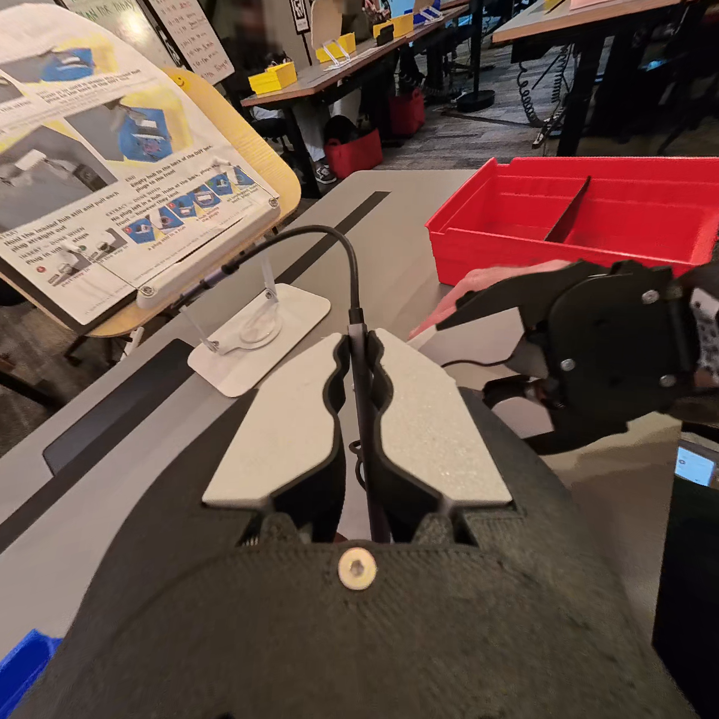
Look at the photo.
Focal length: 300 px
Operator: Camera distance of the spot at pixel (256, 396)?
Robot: 0.090 m.
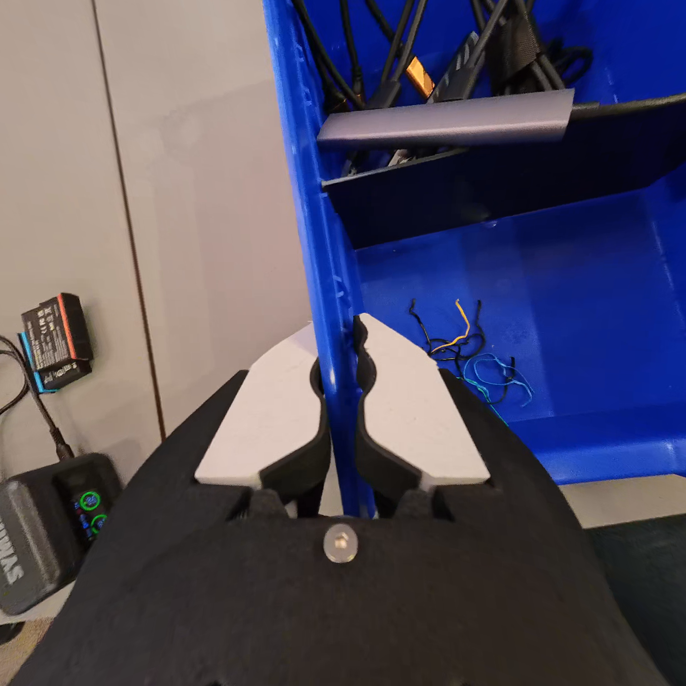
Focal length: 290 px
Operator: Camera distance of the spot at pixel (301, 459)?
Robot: 0.068 m.
